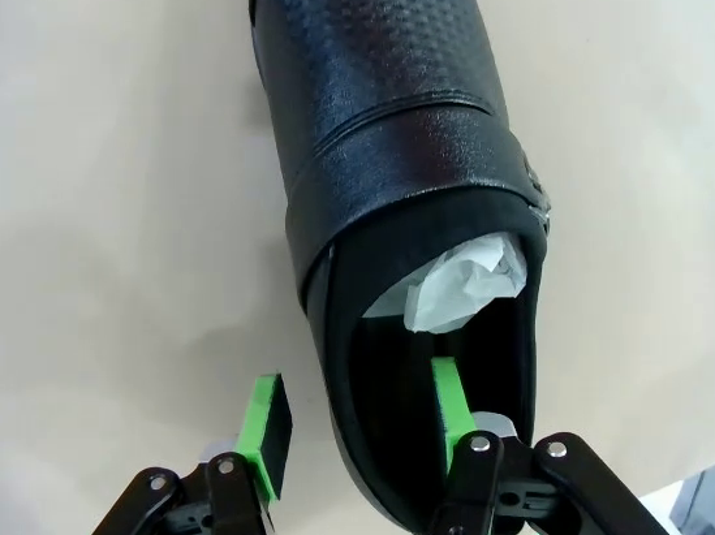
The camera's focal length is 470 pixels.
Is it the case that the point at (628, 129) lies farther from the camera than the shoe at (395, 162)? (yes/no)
yes

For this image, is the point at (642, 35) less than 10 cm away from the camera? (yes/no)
no

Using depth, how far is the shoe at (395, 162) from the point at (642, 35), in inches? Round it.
The segment joining the shoe at (395, 162) and the point at (642, 35) has a length of 8 in.

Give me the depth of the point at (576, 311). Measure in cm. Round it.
The depth of the point at (576, 311) is 23 cm.

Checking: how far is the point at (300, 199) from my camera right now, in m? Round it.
The point at (300, 199) has a depth from the camera of 0.12 m.

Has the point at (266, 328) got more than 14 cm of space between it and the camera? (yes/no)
yes

